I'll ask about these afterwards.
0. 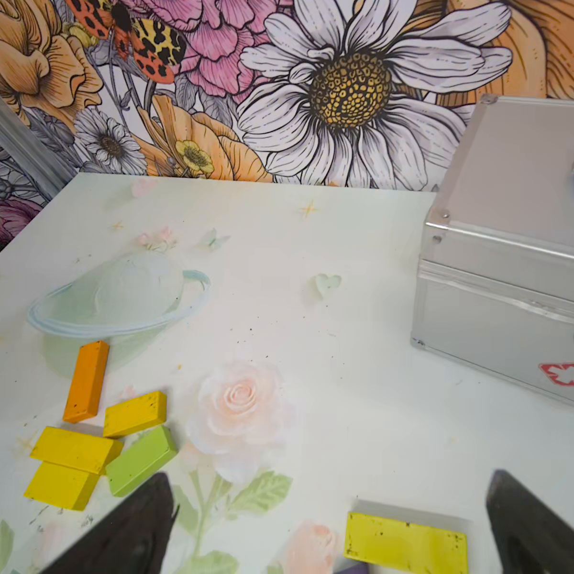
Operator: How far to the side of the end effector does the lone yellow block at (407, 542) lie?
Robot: right 5.8 centimeters
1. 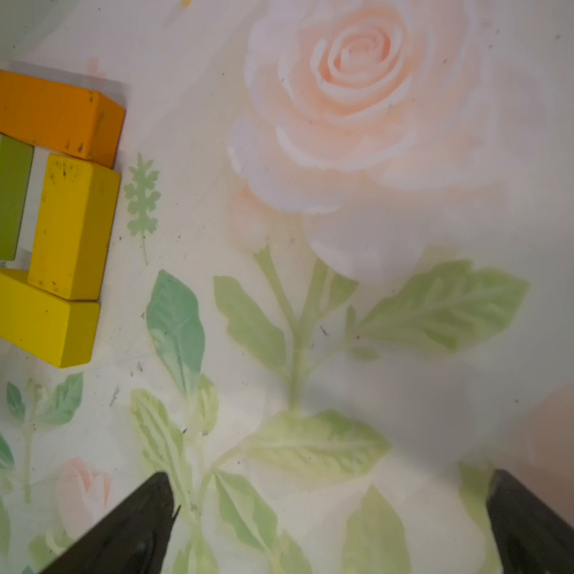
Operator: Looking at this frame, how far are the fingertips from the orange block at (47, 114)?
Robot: 19.4 centimeters
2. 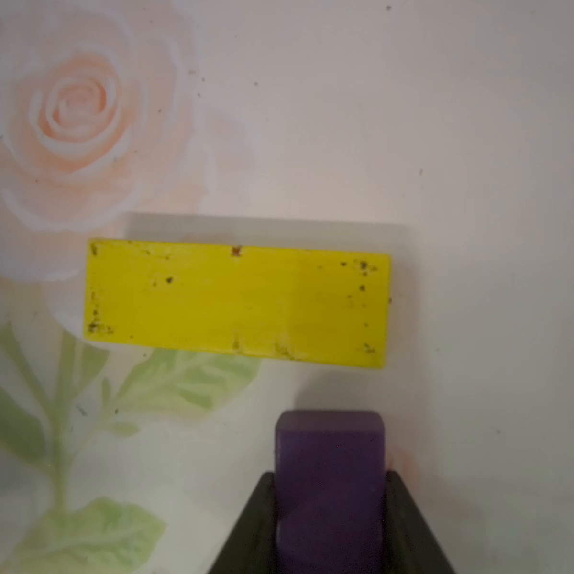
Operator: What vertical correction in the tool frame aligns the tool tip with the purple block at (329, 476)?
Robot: up 1.0 centimeters
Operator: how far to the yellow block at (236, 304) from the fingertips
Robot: 5.6 centimeters
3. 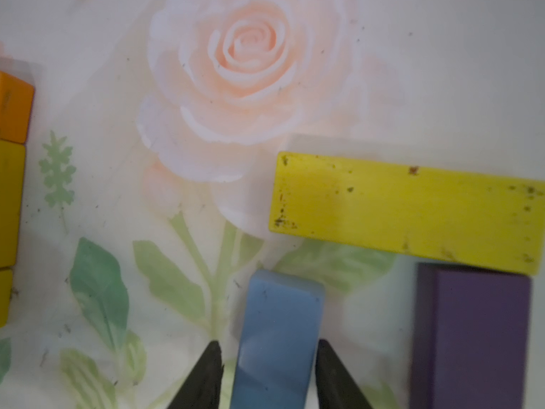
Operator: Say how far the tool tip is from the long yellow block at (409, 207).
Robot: 7.2 centimeters
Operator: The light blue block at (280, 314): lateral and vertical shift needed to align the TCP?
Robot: right 0.4 centimeters, then up 1.8 centimeters
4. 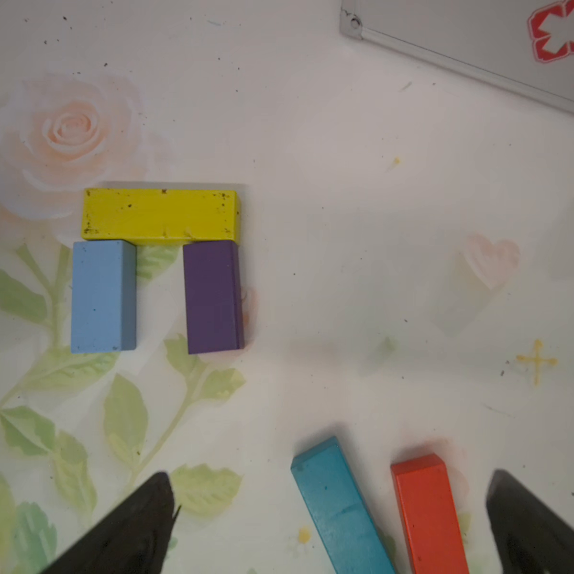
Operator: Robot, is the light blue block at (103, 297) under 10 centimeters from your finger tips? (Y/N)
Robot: N
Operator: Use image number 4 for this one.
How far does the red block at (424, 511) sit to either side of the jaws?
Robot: right 5.2 centimeters
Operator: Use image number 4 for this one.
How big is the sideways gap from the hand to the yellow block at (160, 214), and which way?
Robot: left 10.0 centimeters
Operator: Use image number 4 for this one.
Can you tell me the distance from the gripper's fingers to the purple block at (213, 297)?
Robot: 12.3 centimeters
